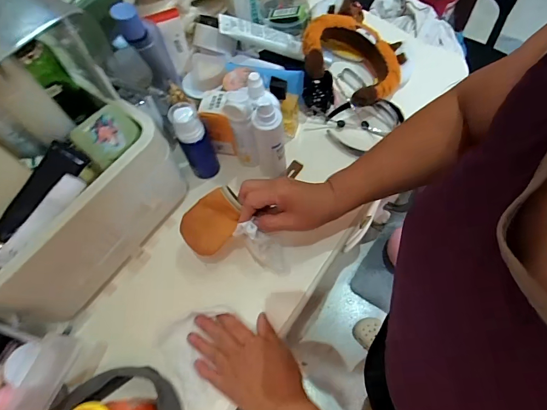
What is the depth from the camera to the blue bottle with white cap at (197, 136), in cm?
53.0
